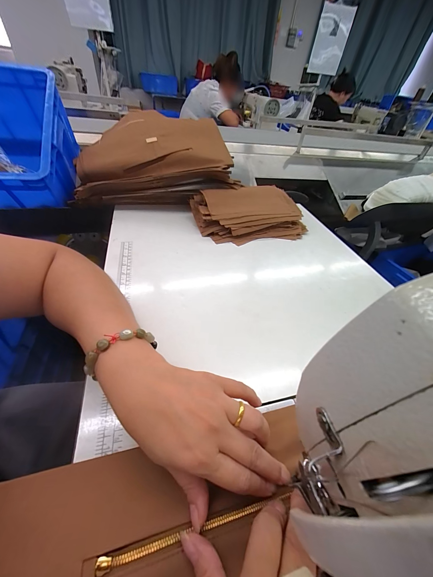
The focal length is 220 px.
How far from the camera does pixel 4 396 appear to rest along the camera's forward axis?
0.35 m

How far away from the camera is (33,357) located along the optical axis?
26.94 inches

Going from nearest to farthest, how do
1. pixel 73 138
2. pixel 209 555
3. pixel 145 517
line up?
pixel 209 555 < pixel 145 517 < pixel 73 138

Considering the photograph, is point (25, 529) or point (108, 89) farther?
point (108, 89)

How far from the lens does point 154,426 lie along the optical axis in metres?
0.17

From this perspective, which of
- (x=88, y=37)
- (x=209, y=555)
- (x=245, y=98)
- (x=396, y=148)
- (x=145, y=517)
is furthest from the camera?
(x=245, y=98)

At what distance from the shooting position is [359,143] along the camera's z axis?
3.369 feet

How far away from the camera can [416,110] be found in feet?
6.03

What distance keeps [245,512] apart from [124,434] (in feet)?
0.42

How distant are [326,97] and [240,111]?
2.516 feet

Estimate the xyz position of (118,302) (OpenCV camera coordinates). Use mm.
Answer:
(-118, 17, 263)

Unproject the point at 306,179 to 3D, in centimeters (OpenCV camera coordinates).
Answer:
(37.0, -44.9, 89.7)

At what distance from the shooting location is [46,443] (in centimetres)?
26.6

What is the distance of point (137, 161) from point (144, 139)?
6.5 cm

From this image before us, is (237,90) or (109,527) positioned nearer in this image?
(109,527)

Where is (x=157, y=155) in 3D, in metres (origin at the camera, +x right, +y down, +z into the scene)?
(-0.146, -0.328, 0.538)

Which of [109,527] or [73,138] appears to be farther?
[73,138]

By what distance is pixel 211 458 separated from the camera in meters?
0.17

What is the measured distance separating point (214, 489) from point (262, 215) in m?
0.48

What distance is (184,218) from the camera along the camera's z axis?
533 millimetres

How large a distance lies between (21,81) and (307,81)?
67.53 inches

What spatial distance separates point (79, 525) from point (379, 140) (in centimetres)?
151.4

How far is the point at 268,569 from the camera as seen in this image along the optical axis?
133 mm
